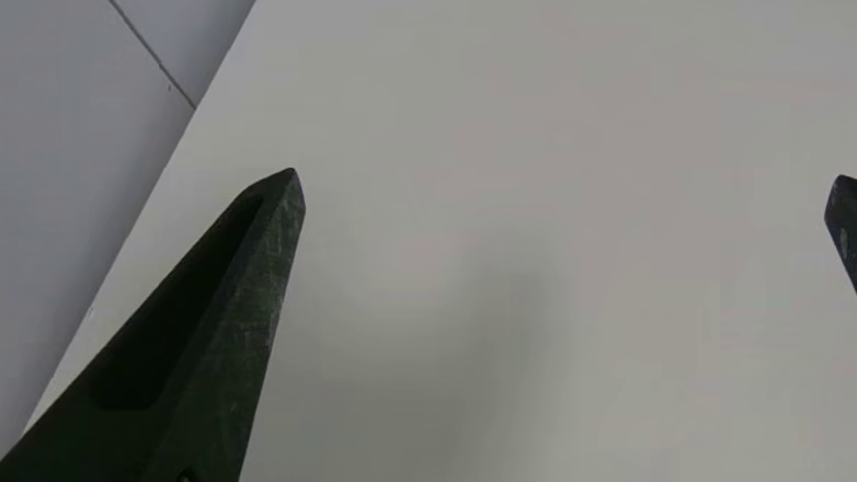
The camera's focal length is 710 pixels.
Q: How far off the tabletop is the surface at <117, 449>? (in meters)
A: ~0.184 metres.
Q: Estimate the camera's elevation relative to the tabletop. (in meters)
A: ~0.253 metres.
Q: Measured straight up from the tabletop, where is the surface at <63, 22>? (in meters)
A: ~0.072 metres.
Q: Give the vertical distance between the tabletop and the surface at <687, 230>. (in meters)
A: ~0.000 metres.
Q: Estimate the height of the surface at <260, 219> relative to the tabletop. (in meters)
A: ~0.162 metres.
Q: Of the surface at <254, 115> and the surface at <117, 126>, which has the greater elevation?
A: The surface at <117, 126>.
